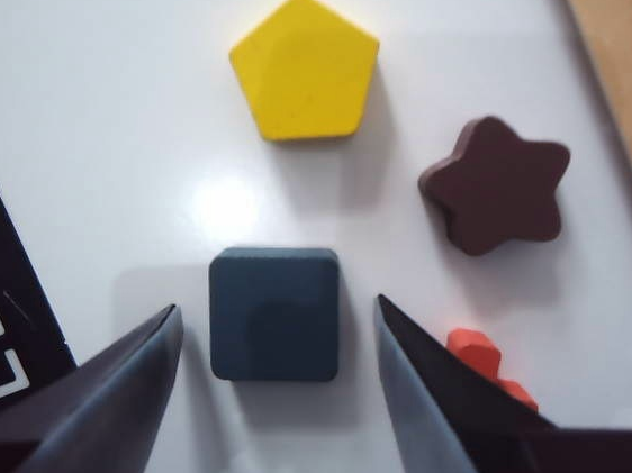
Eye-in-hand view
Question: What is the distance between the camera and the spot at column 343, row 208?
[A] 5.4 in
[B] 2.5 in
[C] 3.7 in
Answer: [A]

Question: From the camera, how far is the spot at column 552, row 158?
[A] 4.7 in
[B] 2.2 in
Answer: [A]

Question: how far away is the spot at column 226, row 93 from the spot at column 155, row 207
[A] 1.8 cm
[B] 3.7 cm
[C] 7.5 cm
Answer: [B]

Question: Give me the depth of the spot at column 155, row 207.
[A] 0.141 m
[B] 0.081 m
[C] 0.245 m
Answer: [A]

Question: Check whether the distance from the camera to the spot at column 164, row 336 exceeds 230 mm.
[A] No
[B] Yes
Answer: [A]

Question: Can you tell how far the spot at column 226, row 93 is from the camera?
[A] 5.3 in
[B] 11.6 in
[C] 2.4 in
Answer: [A]

